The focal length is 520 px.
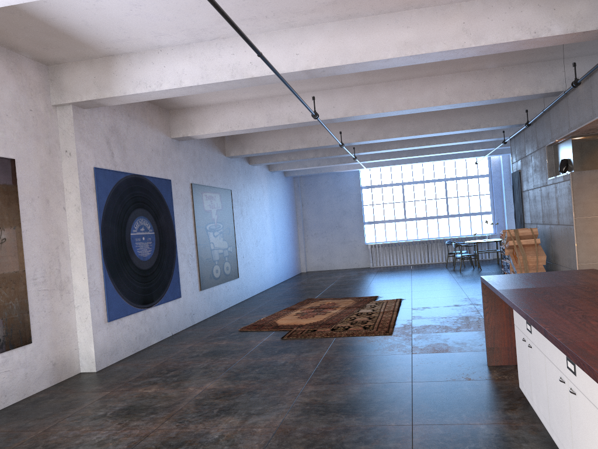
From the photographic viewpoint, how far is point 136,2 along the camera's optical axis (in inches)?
199

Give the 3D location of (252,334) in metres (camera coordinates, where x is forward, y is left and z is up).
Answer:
(8.36, 1.10, -1.59)

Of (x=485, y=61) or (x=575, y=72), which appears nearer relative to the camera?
(x=575, y=72)

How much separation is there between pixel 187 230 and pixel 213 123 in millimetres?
2077

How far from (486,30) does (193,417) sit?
500cm

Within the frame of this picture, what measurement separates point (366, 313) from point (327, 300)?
6.81 feet

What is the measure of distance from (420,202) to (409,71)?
10961mm

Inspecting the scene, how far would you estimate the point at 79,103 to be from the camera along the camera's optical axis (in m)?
6.65

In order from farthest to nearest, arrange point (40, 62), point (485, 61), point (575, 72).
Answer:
point (485, 61) > point (575, 72) > point (40, 62)

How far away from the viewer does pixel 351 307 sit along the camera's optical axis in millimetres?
9918

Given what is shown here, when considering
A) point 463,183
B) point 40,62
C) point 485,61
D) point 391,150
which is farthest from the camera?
point 463,183

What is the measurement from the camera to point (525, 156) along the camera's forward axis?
10.7 meters

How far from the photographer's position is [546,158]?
906 cm

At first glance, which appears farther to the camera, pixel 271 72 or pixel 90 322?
pixel 90 322

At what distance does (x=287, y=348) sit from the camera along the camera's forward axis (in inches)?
282

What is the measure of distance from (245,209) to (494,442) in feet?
34.1

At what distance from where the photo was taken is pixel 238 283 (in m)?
12.4

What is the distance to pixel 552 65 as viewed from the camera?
826cm

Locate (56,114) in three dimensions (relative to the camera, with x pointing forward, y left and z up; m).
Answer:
(6.69, 3.43, 1.56)

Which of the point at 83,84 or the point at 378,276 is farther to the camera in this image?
the point at 378,276

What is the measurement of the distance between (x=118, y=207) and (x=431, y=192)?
521 inches

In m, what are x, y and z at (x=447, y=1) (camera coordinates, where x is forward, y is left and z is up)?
(5.65, -1.38, 2.56)

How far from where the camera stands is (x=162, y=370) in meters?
6.49
